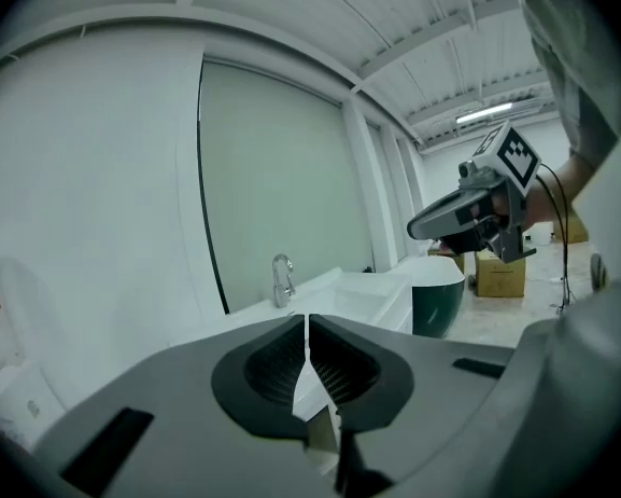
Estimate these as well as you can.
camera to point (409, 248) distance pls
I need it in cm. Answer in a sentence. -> From where the picture was taken, point (409, 248) is about 231.3 centimetres away.
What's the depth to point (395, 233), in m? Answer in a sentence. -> Seen from the camera, point (395, 233) lies at a depth of 2.128 metres.
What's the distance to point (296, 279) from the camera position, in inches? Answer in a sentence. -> From where the picture was taken, point (296, 279) is about 41.9 inches away.
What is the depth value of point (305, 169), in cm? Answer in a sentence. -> Looking through the camera, point (305, 169) is about 115.5 centimetres away.
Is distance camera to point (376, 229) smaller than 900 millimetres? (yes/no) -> no
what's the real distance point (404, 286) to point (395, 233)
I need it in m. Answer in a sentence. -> From point (404, 286) to point (395, 233) it is 1.680 metres.
